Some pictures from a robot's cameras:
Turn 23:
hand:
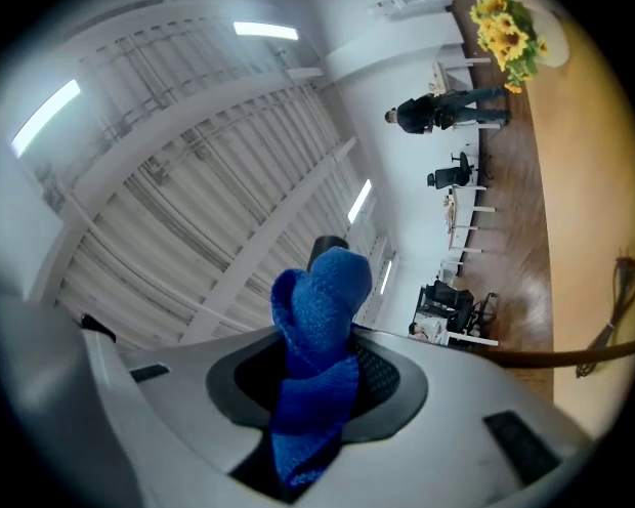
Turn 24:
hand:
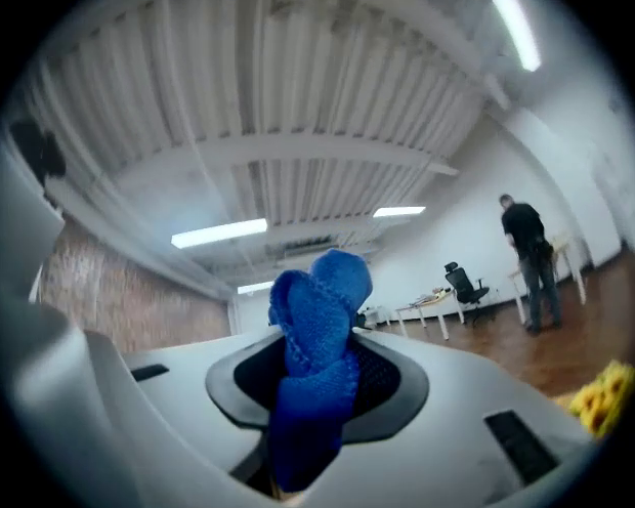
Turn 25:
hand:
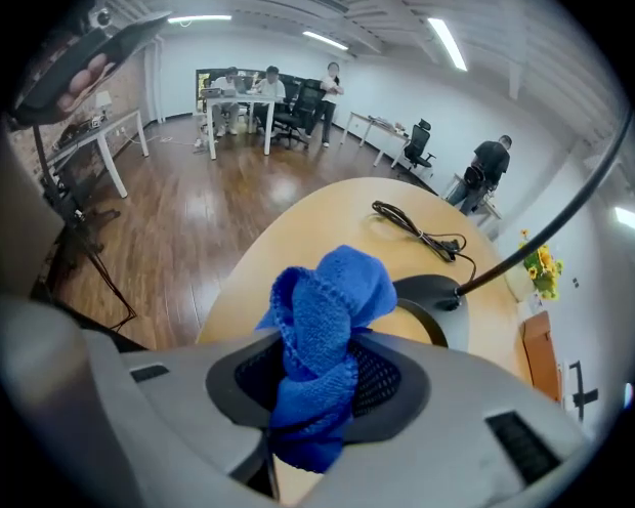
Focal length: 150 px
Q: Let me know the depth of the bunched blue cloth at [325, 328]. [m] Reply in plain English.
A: That's 0.08 metres.
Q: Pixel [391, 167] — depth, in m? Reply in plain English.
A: Approximately 3.00 metres.
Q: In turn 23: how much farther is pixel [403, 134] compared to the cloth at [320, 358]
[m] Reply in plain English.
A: Estimated 2.33 metres.
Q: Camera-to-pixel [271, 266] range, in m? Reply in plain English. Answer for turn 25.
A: Pixel [271, 266] sits about 0.16 metres away.
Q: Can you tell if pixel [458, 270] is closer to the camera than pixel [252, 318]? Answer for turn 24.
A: Yes
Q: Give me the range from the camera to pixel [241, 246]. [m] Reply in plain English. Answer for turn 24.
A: Pixel [241, 246] sits about 2.67 metres away.
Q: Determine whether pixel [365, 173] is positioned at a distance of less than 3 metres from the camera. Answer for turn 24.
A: Yes
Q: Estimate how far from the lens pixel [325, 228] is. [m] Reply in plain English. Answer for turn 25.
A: It's about 0.21 metres away.
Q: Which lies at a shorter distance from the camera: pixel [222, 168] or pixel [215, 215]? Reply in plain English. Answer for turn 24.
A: I'd say pixel [222, 168].
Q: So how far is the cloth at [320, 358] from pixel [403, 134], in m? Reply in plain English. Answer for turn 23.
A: About 3.82 metres, straight-line.
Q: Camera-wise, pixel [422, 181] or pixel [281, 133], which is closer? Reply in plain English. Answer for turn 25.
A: Pixel [281, 133], it seems.
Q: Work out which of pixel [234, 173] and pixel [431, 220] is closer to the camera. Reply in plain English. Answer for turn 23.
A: Pixel [234, 173] is in front.
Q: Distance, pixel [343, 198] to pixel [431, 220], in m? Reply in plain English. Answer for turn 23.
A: They're about 2.62 metres apart.
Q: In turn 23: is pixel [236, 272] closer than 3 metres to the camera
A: Yes
